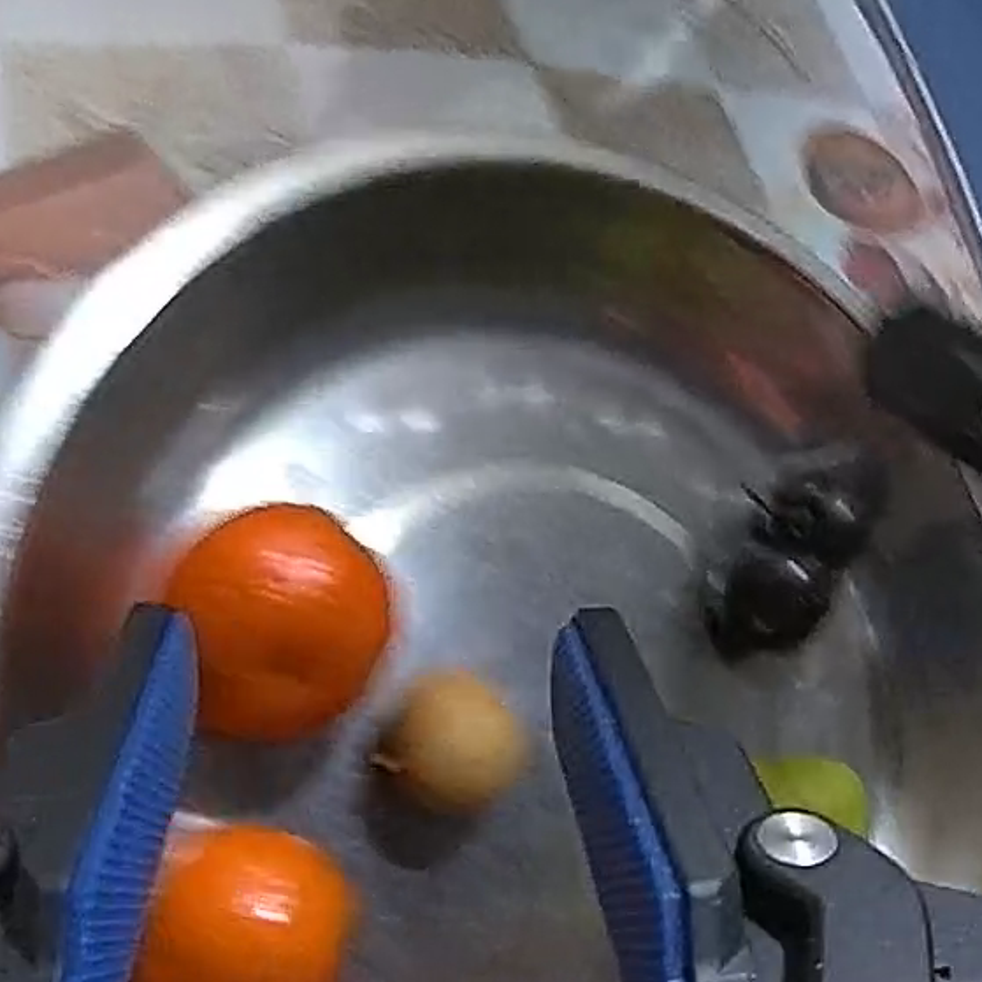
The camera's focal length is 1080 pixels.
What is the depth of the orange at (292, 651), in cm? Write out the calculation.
True span ≈ 3.6 cm
Edges: (252, 510), (315, 728)
Apparent span = sqrt((315 - 252)^2 + (728 - 510)^2) = 227 px
Distance from the camera = focal length * true span / apparent span = 1080 * 3.6 / 227 = 17.1 cm
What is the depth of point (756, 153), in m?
0.291
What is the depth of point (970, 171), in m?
0.335
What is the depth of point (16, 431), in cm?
15.9
